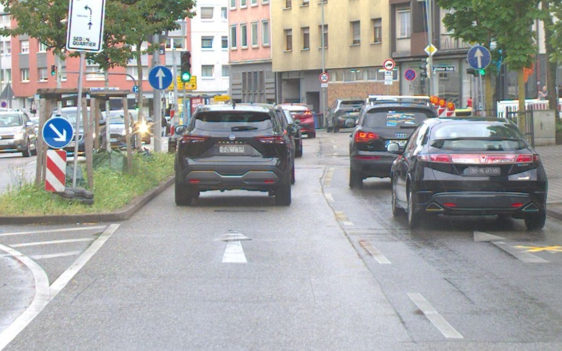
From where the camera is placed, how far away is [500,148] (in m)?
22.7

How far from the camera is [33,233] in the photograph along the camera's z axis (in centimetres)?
2145

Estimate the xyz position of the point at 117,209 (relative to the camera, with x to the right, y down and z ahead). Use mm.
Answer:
(-2192, 451, 24435)

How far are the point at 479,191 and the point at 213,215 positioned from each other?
13.3 ft

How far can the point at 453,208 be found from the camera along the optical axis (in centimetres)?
2295

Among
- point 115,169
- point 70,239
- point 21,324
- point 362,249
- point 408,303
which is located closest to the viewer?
point 21,324

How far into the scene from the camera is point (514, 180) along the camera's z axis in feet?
74.7

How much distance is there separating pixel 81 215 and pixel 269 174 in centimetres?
438

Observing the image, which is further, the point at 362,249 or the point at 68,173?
the point at 68,173

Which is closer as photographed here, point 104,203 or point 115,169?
point 104,203

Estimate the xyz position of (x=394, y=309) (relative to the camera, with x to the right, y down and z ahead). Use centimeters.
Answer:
(87, 102, 1406)

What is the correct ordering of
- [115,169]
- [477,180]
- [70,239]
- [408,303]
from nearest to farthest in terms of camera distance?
[408,303], [70,239], [477,180], [115,169]

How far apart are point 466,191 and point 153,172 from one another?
10668 millimetres

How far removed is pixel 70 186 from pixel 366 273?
8.63 metres

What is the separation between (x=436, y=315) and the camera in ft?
44.8

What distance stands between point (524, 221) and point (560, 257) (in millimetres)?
4144

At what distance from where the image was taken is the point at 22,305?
13989 mm

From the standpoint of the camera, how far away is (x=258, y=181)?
27954mm

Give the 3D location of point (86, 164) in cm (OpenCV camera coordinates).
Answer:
(-290, -16, 2729)

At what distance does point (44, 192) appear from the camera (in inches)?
971

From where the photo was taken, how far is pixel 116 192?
2571 cm

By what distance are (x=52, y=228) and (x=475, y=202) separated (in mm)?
5223
